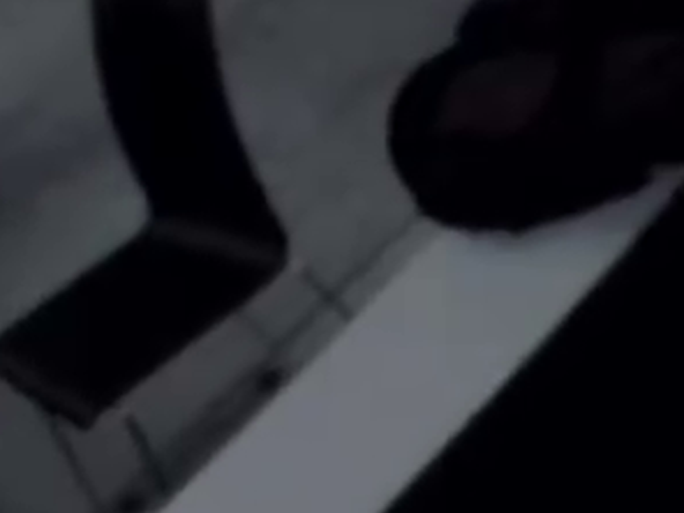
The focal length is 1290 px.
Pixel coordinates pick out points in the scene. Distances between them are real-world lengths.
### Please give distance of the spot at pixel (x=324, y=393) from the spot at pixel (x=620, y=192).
roughly 30cm

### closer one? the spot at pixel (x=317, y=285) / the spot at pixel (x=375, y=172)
the spot at pixel (x=317, y=285)

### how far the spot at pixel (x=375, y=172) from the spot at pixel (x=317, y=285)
roughly 50cm

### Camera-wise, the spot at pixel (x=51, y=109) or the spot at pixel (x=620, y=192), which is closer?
the spot at pixel (x=620, y=192)

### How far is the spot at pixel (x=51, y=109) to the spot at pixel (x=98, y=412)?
roughly 311cm

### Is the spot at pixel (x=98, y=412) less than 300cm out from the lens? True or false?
true

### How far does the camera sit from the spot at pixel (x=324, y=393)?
roughly 102cm

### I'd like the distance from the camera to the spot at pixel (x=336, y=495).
roughly 90cm

